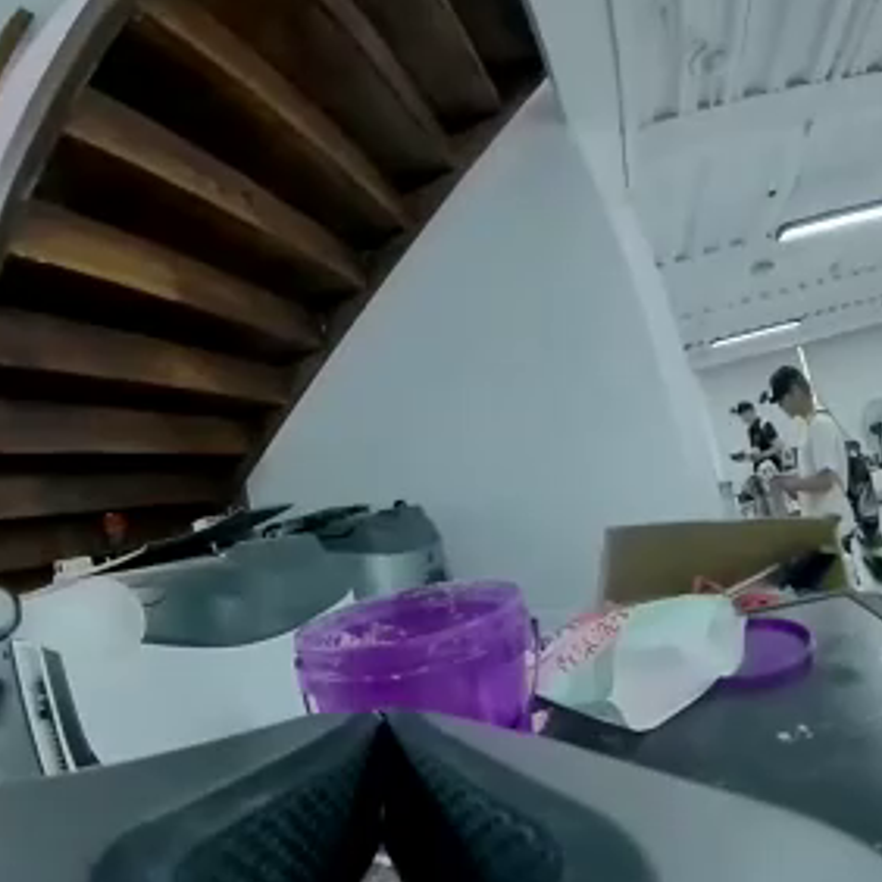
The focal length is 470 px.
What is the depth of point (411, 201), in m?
1.632
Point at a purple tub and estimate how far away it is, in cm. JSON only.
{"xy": [420, 648], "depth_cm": 25.4}
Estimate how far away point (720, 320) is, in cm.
353.2
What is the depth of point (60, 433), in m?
1.276
